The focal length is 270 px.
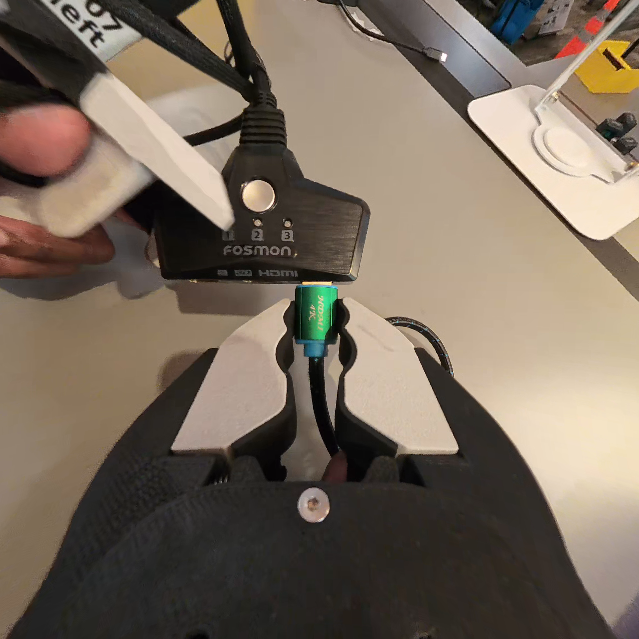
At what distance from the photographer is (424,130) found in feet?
1.019

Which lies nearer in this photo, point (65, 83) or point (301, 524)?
point (301, 524)

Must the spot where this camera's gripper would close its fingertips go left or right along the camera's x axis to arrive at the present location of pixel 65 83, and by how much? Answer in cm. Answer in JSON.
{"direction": "left", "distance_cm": 8.2}

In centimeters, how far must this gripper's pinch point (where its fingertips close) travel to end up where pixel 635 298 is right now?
34.8

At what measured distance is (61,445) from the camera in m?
0.156

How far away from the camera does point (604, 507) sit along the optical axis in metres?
0.195

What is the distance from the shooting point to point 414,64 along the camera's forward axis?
35.3 cm

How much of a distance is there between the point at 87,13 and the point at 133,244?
12.3cm

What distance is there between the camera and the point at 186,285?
7.96 inches

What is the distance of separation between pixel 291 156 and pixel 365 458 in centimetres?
12.6

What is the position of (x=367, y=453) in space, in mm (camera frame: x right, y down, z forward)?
(13, 35, 70)

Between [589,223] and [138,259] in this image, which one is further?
[589,223]

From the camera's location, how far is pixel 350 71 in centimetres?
32.6

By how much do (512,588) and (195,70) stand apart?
0.419 meters

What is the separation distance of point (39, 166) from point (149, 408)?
0.093 metres

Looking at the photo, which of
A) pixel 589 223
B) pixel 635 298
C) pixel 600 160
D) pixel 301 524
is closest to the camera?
pixel 301 524

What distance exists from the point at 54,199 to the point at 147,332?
0.103 meters

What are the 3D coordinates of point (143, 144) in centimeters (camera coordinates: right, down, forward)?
(-5.9, -5.9, 9.0)

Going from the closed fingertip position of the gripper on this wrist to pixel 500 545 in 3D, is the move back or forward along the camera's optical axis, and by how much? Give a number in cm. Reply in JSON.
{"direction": "back", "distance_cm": 10.0}

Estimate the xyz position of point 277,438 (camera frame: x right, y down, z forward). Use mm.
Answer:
(-11, 32, 72)

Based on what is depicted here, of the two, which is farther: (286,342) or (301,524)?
(286,342)

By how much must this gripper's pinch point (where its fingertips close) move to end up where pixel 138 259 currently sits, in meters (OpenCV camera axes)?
(-0.136, -0.037, 0.059)

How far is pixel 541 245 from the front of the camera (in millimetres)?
278

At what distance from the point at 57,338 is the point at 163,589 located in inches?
7.96

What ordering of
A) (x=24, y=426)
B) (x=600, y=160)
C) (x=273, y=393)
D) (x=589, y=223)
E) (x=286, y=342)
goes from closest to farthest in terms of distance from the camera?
1. (x=273, y=393)
2. (x=286, y=342)
3. (x=24, y=426)
4. (x=589, y=223)
5. (x=600, y=160)

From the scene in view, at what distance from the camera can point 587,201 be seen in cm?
30.9

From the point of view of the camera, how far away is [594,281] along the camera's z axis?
0.273m
